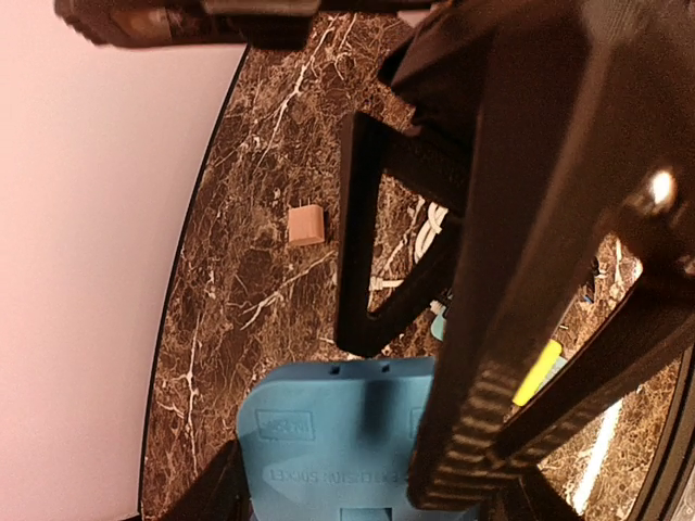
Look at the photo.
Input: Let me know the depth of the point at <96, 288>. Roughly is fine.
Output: 48cm
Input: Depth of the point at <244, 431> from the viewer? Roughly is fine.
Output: 9cm
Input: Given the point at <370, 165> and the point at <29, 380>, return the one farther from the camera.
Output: the point at <29, 380>
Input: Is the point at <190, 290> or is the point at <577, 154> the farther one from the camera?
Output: the point at <190, 290>
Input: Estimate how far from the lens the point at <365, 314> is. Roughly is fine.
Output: 12cm
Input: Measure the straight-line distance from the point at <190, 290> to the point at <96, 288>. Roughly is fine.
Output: 15cm
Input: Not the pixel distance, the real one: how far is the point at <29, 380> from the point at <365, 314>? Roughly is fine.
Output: 55cm
